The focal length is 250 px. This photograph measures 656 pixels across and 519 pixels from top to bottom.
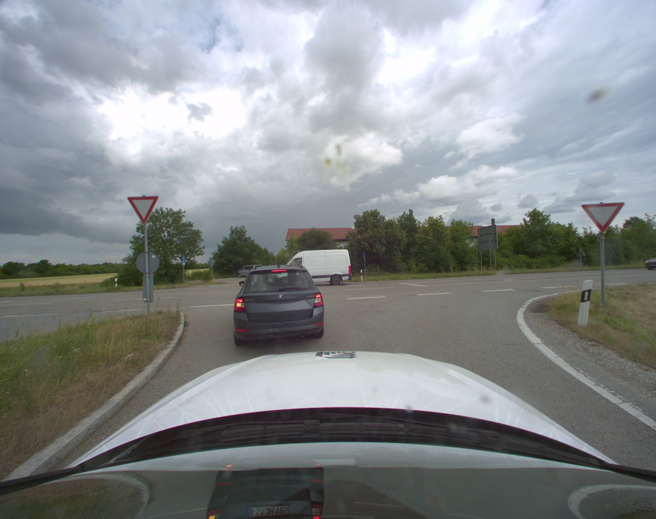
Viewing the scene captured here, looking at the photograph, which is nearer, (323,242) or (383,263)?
(383,263)

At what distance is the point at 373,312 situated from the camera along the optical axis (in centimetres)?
721

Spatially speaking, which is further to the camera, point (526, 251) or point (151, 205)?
point (526, 251)

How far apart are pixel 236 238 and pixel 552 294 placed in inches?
1688

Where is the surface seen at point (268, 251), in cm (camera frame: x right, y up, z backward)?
(-2001, 217, -7614)

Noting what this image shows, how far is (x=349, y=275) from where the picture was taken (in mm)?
18054

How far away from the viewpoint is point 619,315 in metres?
5.81

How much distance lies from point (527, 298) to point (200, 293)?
52.9 ft

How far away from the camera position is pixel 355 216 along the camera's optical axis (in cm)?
3148

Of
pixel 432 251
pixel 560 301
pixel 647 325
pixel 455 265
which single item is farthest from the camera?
pixel 432 251

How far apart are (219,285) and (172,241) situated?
8438 mm

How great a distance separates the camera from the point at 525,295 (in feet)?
30.1

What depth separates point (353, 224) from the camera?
109 feet

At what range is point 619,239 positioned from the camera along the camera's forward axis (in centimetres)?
3430

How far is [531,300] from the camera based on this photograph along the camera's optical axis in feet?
26.5

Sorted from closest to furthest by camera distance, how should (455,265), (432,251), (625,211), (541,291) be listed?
(625,211) → (541,291) → (455,265) → (432,251)

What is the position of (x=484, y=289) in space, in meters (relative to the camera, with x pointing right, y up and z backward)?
(6.97, -1.43, -11.30)

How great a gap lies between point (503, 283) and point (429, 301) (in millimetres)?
8561

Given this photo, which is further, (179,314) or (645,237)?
(645,237)

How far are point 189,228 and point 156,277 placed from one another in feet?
21.1

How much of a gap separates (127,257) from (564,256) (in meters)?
53.0

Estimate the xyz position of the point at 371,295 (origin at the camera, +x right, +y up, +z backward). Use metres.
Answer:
(1.73, -1.61, -10.82)

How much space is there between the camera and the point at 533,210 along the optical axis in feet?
113
